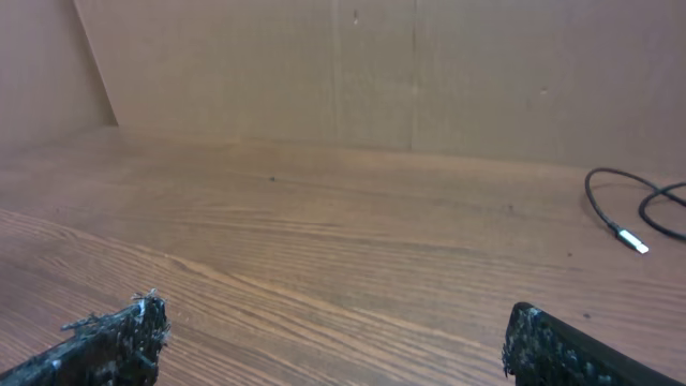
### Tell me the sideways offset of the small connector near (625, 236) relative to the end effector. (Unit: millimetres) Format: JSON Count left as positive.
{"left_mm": -302}

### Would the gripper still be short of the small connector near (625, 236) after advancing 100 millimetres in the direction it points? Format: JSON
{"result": true}

